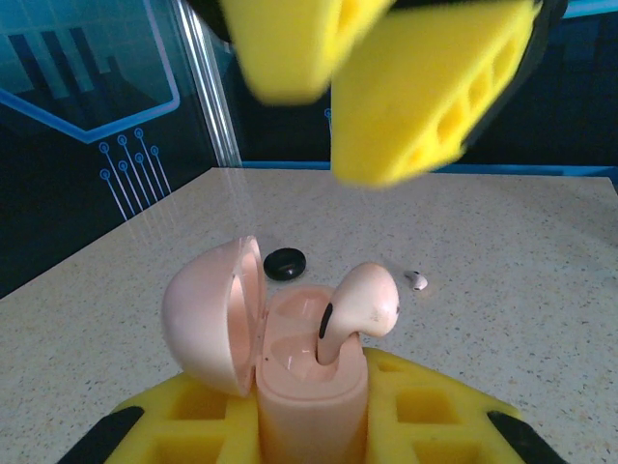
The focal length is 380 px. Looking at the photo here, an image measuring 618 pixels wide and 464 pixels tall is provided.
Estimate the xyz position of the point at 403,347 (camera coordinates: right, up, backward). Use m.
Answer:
(0.079, -0.098, -0.316)

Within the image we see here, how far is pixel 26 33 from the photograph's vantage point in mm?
499

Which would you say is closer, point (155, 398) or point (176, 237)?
point (155, 398)

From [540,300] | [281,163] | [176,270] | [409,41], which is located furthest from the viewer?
[281,163]

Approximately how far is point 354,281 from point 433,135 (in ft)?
0.141

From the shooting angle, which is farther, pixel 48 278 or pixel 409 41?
pixel 48 278

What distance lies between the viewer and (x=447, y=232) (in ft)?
1.496

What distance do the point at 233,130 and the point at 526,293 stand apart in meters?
0.663

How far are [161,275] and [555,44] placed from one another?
0.612 metres

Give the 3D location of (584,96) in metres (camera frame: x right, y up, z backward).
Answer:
(0.388, 0.190, -0.523)

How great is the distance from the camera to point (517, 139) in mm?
589

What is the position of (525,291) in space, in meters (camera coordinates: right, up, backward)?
(0.202, -0.056, -0.347)

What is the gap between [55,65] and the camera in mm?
533

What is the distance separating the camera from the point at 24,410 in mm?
323

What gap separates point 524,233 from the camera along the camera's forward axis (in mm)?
427

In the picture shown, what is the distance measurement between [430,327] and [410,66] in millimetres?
279

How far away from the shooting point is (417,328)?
1.090ft

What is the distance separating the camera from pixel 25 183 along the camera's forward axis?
51.0 cm

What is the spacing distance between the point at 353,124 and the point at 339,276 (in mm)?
330

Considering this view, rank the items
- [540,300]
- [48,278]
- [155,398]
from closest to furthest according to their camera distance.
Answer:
1. [155,398]
2. [540,300]
3. [48,278]

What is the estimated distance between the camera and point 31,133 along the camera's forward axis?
51.3cm

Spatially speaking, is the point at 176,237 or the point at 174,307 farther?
the point at 176,237

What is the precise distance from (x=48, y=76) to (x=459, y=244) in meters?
0.595
